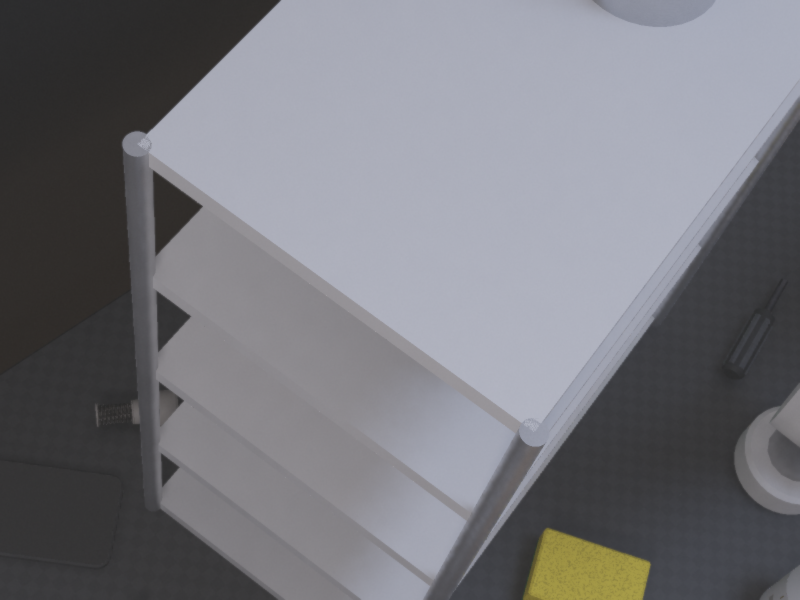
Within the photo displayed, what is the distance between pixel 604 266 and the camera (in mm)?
736

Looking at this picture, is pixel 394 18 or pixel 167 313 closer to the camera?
pixel 394 18

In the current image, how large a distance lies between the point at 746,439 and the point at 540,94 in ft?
1.94

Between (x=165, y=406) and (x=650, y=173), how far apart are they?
57.8 centimetres

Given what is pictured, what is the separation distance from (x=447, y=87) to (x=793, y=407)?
0.53 m

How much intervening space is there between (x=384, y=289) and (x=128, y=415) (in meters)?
0.56

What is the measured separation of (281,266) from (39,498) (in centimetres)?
43.9

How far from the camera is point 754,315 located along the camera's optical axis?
4.421 ft

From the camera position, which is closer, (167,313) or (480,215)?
(480,215)

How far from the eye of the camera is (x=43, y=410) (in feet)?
4.08

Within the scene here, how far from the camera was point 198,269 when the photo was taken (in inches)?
33.69

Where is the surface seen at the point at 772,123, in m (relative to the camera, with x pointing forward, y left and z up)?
(0.948, -0.229, 0.108)

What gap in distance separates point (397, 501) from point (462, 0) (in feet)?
1.06

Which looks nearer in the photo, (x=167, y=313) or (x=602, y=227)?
(x=602, y=227)

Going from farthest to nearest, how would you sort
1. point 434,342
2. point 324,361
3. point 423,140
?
1. point 324,361
2. point 423,140
3. point 434,342

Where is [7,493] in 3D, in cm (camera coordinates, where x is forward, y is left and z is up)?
(120.3, 30.6, -15.1)

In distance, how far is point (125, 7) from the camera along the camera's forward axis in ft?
3.80

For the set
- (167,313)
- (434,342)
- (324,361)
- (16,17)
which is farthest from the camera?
(167,313)

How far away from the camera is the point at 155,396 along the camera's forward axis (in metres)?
1.01

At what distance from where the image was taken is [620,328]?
34.41 inches

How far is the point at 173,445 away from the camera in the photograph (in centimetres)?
109.1

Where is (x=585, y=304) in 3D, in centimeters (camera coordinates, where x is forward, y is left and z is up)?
(72.6, -8.7, -0.2)

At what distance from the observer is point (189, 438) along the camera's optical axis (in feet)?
3.59
